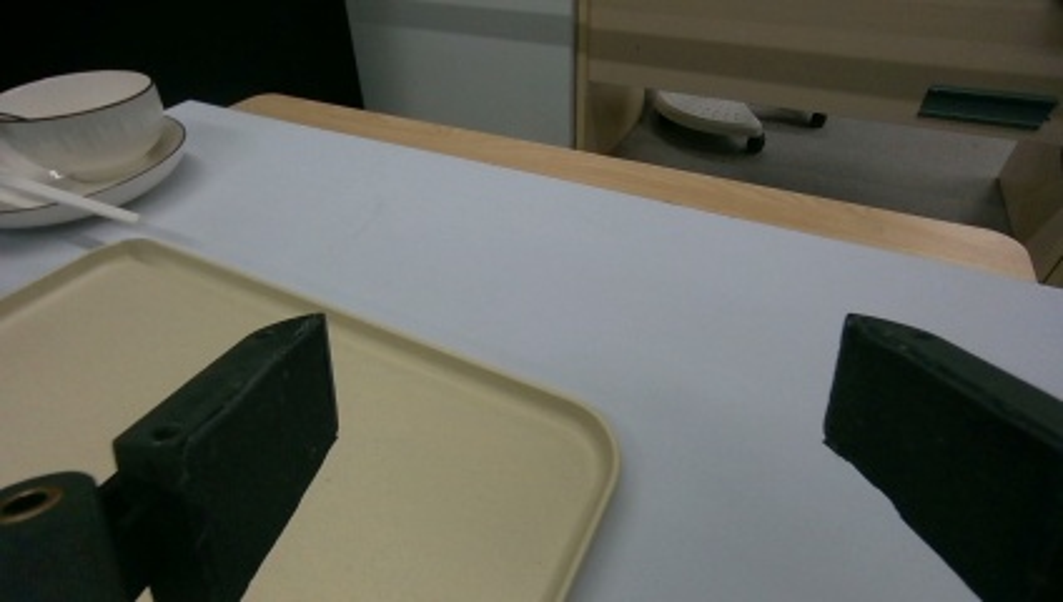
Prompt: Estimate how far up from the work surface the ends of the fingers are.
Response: To bring its tips level with the work surface, the hand must descend 13.9 cm.

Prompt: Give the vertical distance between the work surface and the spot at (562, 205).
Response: The spot at (562, 205) is 0.0 cm above the work surface.

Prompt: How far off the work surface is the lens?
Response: The camera is 21.7 cm above the work surface.

